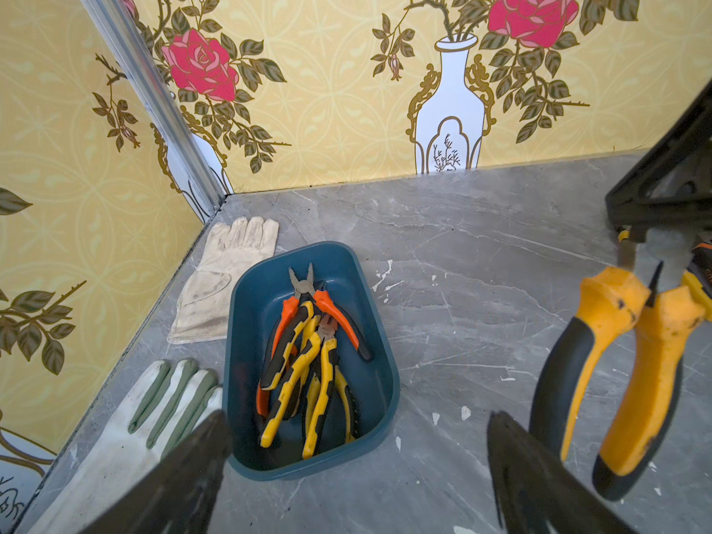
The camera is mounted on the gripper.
The camera is separated from the dark teal storage box at x=247, y=296 by 0.402m.
In this image, the depth of the spot at x=481, y=250 is roughly 0.436m.
The estimated depth of the spot at x=494, y=279 from the camera is 0.400m.
The distance from the camera to the spot at x=466, y=84 is 0.513m.
Comparing the spot at x=95, y=270 and the spot at x=189, y=84, the more distant object is the spot at x=189, y=84.
The spot at x=38, y=414 sits 0.378m from the camera.
